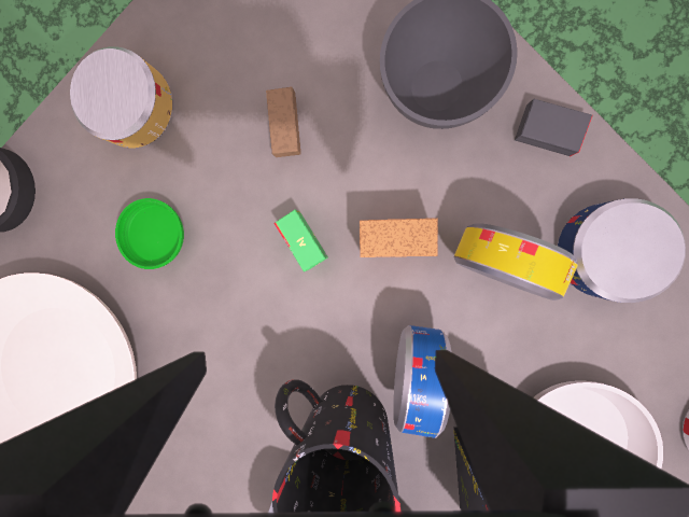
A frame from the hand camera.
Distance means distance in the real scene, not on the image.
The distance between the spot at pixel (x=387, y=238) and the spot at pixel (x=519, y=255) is 9.8 cm.
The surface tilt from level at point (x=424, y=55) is 46°.
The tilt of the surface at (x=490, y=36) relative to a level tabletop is 70°.
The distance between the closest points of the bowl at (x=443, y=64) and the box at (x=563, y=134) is 3.9 cm.
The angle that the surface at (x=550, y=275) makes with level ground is 19°.
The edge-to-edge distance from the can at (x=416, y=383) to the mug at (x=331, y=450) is 0.9 cm.
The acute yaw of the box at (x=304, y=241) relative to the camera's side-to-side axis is 58°.
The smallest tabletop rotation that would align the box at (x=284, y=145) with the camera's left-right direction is 85°.
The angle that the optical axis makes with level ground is 84°.
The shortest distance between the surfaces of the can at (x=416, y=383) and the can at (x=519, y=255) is 5.7 cm.
